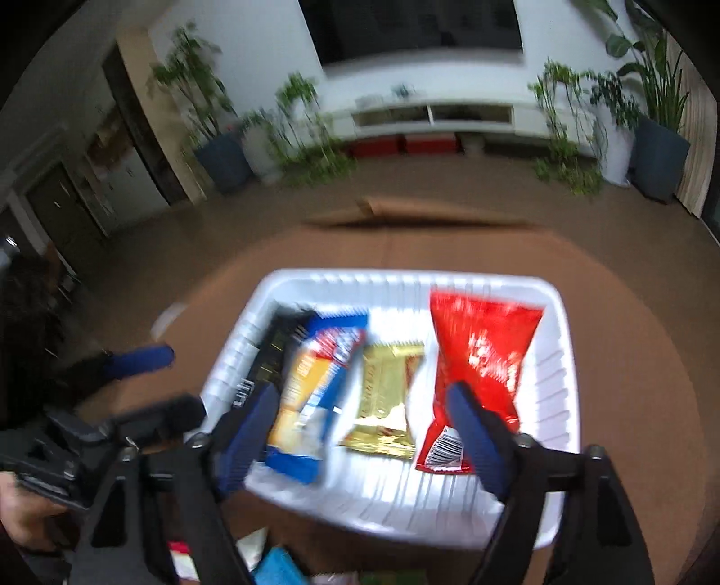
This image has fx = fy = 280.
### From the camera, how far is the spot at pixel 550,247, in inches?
8.6 inches

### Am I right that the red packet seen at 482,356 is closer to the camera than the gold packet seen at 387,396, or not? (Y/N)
Y

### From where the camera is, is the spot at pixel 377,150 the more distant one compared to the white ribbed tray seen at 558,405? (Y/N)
Y

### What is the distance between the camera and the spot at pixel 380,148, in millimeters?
1484 millimeters

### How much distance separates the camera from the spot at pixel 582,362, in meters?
0.152 meters

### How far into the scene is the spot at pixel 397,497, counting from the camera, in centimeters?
14.1 centimeters

